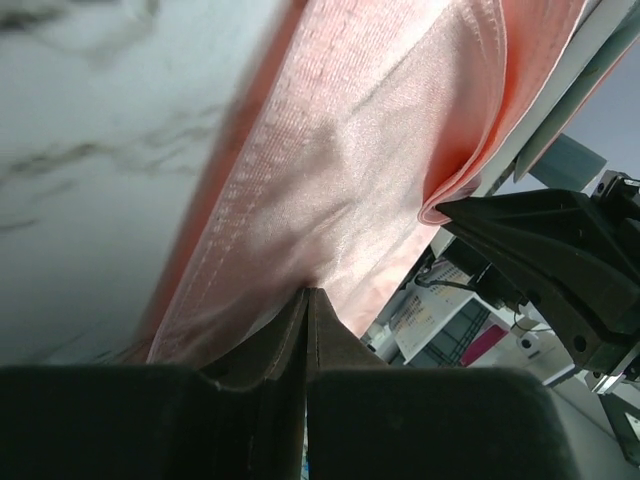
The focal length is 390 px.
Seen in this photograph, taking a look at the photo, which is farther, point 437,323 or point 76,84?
point 437,323

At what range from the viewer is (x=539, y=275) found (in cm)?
20.3

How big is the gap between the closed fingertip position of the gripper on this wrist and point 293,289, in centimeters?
1.0

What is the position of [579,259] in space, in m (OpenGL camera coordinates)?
(0.122, -0.007, -0.184)

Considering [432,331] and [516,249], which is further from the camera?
[432,331]

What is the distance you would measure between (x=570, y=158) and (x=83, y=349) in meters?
0.709

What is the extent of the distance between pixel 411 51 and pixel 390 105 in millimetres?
15

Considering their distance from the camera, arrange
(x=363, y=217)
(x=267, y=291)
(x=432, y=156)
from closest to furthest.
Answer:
(x=267, y=291)
(x=363, y=217)
(x=432, y=156)

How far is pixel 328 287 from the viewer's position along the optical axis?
0.178 meters

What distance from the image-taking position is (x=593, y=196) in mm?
225

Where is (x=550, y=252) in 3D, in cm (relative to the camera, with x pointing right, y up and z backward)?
(11.5, -0.4, -19.6)

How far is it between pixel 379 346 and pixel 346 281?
0.912 metres

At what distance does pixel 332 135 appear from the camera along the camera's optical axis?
90 millimetres

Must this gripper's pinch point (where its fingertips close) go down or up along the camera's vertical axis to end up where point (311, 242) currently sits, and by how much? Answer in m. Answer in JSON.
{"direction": "up", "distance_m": 0.019}

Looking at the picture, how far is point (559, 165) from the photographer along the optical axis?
617mm

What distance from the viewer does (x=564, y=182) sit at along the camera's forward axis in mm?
620

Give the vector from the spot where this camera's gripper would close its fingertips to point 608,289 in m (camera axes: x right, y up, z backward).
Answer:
(0.133, -0.001, -0.022)

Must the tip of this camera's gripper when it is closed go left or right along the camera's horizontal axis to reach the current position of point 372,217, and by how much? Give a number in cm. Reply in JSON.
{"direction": "right", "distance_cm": 2.7}

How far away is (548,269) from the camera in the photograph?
0.198 m

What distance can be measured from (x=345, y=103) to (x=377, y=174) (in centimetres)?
5.0

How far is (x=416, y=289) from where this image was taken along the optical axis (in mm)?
928

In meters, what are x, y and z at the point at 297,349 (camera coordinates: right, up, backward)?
(-0.006, -0.024, -0.090)

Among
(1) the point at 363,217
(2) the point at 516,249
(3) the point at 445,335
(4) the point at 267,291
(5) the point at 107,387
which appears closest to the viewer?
(5) the point at 107,387

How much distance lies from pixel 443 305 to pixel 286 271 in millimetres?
815

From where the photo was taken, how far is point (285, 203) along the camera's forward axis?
0.094m

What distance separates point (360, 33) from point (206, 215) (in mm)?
44

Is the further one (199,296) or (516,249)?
(516,249)
